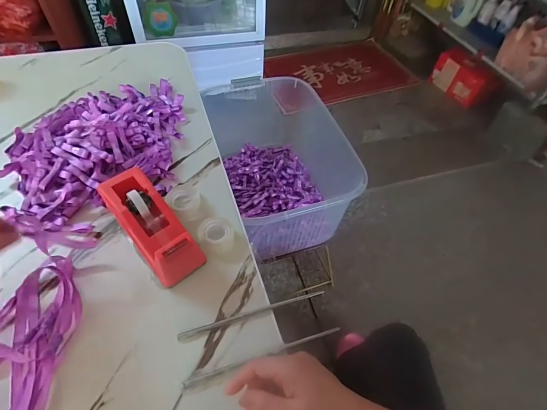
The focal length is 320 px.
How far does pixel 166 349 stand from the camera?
0.35 metres

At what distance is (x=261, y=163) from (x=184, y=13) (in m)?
1.03

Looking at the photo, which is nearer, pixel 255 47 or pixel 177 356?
pixel 177 356

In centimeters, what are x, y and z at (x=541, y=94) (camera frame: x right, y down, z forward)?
(133.5, -54.8, 157.1)

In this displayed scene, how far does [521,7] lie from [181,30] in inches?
76.03

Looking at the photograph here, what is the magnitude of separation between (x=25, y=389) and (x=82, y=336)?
6.4 cm

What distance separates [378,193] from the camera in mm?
1487

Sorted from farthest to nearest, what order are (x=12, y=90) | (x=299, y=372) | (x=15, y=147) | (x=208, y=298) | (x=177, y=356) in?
1. (x=12, y=90)
2. (x=15, y=147)
3. (x=208, y=298)
4. (x=177, y=356)
5. (x=299, y=372)

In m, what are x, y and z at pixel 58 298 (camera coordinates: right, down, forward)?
(-0.257, 0.112, 0.376)

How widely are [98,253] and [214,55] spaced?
5.043ft

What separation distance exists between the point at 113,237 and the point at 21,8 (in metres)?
1.36

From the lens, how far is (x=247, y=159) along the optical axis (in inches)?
41.09

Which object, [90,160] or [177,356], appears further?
[90,160]

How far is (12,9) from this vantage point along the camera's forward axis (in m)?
1.21

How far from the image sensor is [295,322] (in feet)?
3.69

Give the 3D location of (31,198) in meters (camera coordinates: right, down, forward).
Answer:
(-0.345, -0.009, 0.449)

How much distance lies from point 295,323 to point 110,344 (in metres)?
0.85

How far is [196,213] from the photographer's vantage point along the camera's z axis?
0.46m

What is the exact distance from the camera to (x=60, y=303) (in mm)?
372

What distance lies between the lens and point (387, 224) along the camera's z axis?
1.37m

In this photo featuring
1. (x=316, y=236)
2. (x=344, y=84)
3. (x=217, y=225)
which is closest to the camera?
(x=217, y=225)

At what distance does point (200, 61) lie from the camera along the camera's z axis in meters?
1.71

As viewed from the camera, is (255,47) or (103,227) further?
(255,47)
